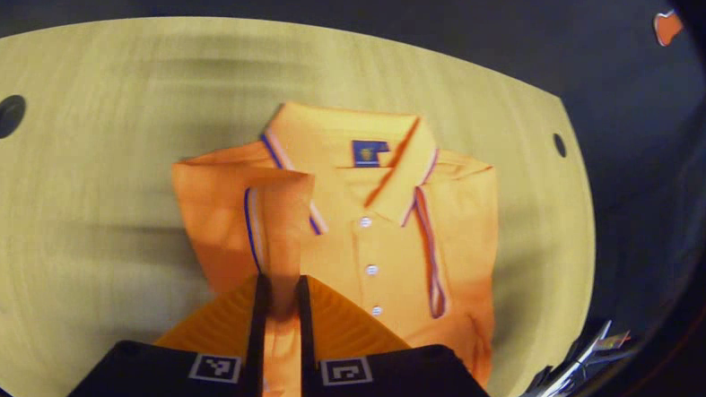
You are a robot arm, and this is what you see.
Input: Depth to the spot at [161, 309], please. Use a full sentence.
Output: The camera's distance to the spot at [161, 309] comes out to 7.0 inches.
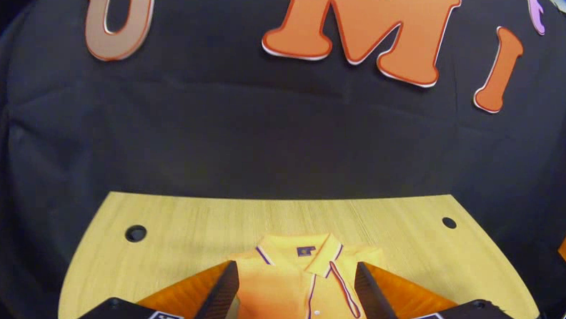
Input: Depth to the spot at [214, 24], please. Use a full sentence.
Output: The camera's distance to the spot at [214, 24] comes out to 13.0 inches.
